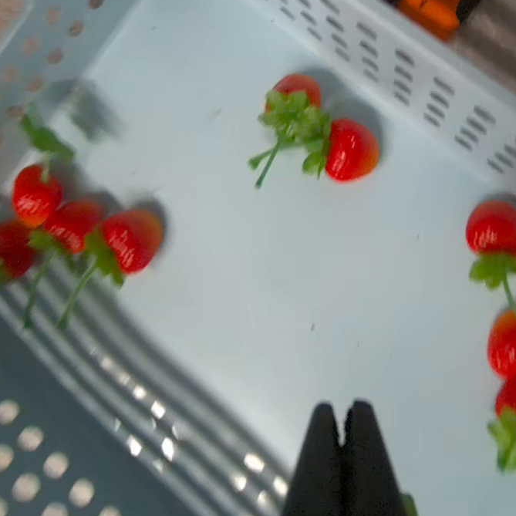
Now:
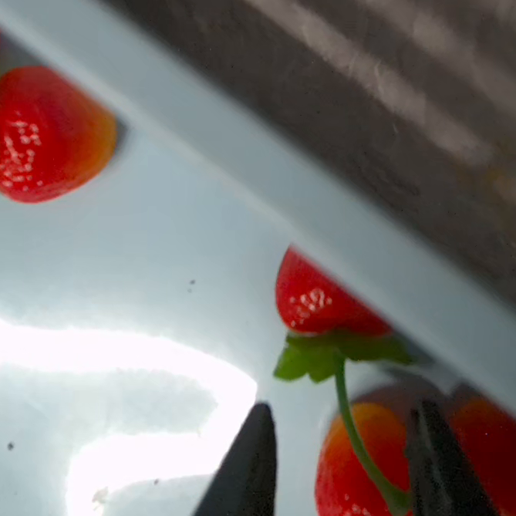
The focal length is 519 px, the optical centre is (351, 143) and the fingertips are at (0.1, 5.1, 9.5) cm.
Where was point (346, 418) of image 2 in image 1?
[508, 307]
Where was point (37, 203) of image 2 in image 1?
[344, 183]
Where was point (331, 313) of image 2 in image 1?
[497, 244]
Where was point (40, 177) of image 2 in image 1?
[346, 170]
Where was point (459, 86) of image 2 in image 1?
out of view
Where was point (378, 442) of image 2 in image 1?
out of view
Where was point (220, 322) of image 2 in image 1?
[433, 253]
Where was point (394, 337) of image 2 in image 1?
out of view
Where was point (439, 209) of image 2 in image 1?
out of view
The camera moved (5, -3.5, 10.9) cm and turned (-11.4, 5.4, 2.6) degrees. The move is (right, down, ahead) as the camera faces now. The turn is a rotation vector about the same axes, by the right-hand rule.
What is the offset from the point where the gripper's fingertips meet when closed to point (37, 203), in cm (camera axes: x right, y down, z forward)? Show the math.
In image 1: (344, 183)
Lens distortion: small
Corrected for the turn = (344, 183) rotated by (11.4, -5.4, -2.6) degrees = (294, 81)
Disparity in x = 294 − 37 = 257 px
Pixels from centre = 294 − 351 = -57 px
Depth = (focal length × move right − pixels from centre × move ahead) ÷ disparity = (519 × 5 − (-57) × 10.9) ÷ 257 = (2595 − (-621.3)) ÷ 257 = 3216.3 ÷ 257 = 12.5 cm
Right of the camera = (x − centre x) × depth ÷ focal length = (37 − 351) × 12.5 ÷ 519 = -7.6 cm
Down from the camera = (y − centre y) × depth ÷ focal length = (203 − 143) × 12.5 ÷ 519 = 1.4 cm
Offset = (right, down, depth) − fingertips = (-7.6, 1.4, 12.5) − (0.1, 5.1, 9.5) = (-7.7, -3.7, 3.0) cm
Between the fingers? no
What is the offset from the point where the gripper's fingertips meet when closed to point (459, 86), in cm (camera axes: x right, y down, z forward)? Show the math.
In image 1: out of view, so can't triangulate
Depth ≈ 12.1 cm
Right of the camera = (x − centre x) × depth ÷ focal length = (459 − 351) × 12.1 ÷ 519 = 2.5 cm
Down from the camera = (y − centre y) × depth ÷ focal length = (86 − 143) × 12.1 ÷ 519 = -1.3 cm
Offset = (right, down, depth) − fingertips = (2.5, -1.3, 12.1) − (0.1, 5.1, 9.5) = (2.4, -6.4, 2.6) cm
Between the fingers? no
